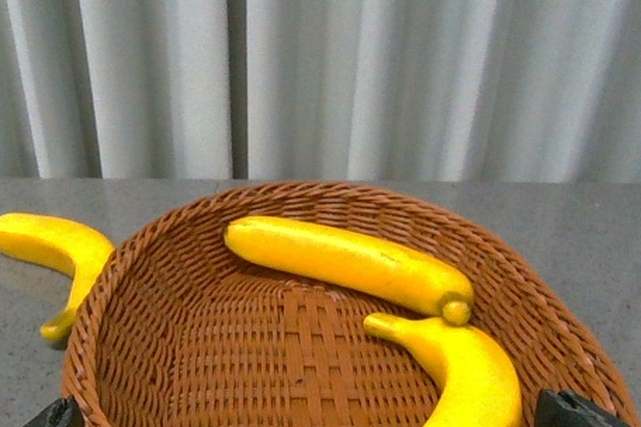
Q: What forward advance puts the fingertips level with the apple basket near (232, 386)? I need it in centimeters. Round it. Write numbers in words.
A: Seventeen centimetres
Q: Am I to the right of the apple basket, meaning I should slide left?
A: Yes
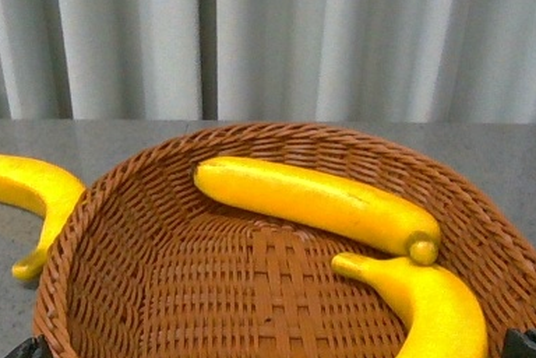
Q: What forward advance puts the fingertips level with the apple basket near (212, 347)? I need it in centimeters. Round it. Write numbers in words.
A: Sixteen centimetres
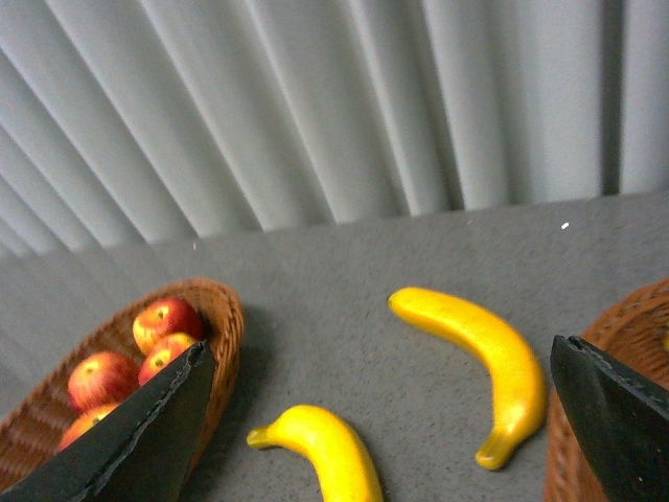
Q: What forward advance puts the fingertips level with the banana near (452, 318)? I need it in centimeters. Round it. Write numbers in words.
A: Twenty-one centimetres
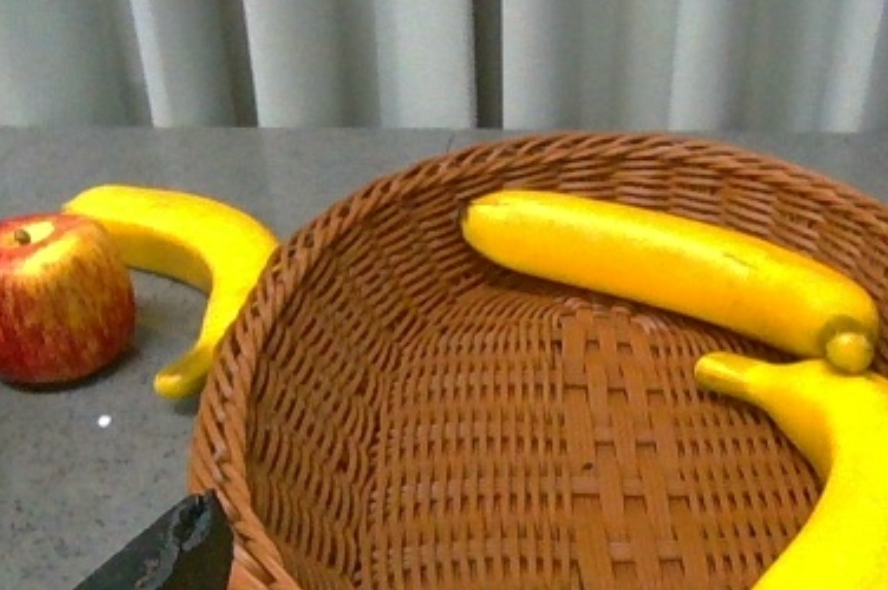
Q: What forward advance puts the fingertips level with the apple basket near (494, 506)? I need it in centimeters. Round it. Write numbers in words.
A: Sixteen centimetres
